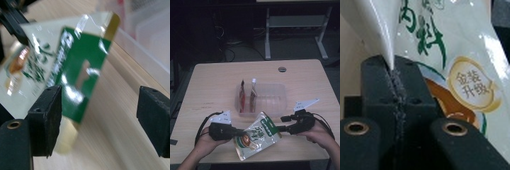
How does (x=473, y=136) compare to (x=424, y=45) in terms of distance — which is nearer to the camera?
(x=473, y=136)

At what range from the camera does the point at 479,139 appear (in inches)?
2.78

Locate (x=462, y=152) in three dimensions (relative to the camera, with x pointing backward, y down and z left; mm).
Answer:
(-65, 14, -7)

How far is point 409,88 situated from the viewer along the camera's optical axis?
0.08 meters

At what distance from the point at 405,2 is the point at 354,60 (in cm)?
9.3

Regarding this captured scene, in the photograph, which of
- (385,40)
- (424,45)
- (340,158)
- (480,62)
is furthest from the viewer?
(480,62)

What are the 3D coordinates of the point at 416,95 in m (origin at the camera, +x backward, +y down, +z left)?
(-0.081, 0.003, 0.003)

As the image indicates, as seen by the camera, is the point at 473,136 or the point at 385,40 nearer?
the point at 473,136

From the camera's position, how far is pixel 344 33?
0.697ft

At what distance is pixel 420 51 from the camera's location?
12.2cm

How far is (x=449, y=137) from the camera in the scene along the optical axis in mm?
70

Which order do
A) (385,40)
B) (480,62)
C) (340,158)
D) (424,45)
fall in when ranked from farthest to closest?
(480,62) → (424,45) → (385,40) → (340,158)

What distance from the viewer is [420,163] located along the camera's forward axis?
0.08 meters

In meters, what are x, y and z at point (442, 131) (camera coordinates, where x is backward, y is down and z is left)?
(-0.072, 0.010, -0.004)

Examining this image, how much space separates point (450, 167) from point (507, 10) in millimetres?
1345

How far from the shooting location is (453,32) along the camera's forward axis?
0.15 meters

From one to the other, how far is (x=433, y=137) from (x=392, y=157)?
16mm

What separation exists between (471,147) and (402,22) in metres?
0.06

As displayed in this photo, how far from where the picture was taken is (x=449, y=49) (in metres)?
0.14

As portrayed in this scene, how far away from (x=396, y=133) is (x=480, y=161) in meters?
0.02

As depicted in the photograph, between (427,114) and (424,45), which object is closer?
(427,114)

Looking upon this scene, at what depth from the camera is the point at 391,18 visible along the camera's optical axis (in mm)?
99
